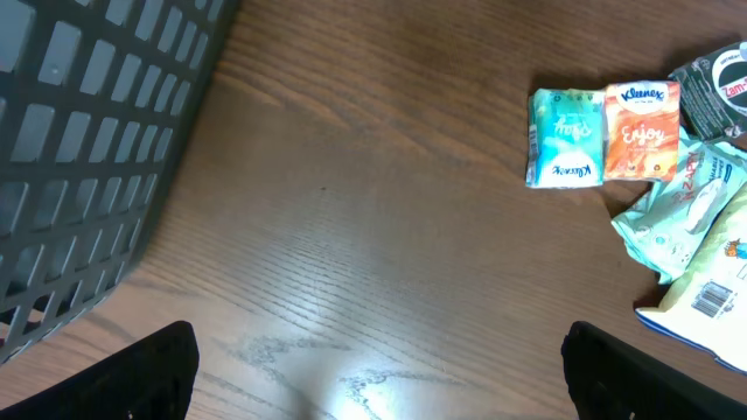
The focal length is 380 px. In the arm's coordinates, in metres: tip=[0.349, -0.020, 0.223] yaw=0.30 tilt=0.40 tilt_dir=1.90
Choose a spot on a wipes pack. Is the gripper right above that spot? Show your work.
Wipes pack: at (698, 315)
Going straight down, the gripper lands at: (378, 234)
Gap right in the picture ≈ 0.251 m
Gap up in the picture ≈ -0.056 m
Picture right, in the arm's axes = (cos(yaw), sin(yaw)) = (cos(0.30), sin(0.30)) = (0.955, 0.296)
Picture up, in the arm's axes = (-sin(yaw), cos(yaw)) = (-0.296, 0.955)
Move = gap right · picture right + gap up · picture up = 0.251 · (0.955, 0.296) + (-0.056) · (-0.296, 0.955) = (0.256, 0.021) m
New position = tip + move = (0.349, -0.020) + (0.256, 0.021) = (0.605, 0.001) m
Distance to move = √(0.256² + 0.021²) = 0.257 m
Lined up (within 0.02 m)? 0.257 ≥ 0.02, so no
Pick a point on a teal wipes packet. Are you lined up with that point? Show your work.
Teal wipes packet: at (566, 116)
Going straight down, the gripper lands at: (378, 234)
Gap right in the picture ≈ 0.140 m
Gap up in the picture ≈ 0.095 m
Picture right, in the arm's axes = (cos(yaw), sin(yaw)) = (cos(0.30), sin(0.30)) = (0.955, 0.296)
Picture up, in the arm's axes = (-sin(yaw), cos(yaw)) = (-0.296, 0.955)
Move = gap right · picture right + gap up · picture up = 0.140 · (0.955, 0.296) + 0.095 · (-0.296, 0.955) = (0.106, 0.132) m
New position = tip + move = (0.349, -0.020) + (0.106, 0.132) = (0.455, 0.112) m
Distance to move = √(0.106² + 0.132²) = 0.169 m
Lined up (within 0.02 m)? 0.169 ≥ 0.02, so no
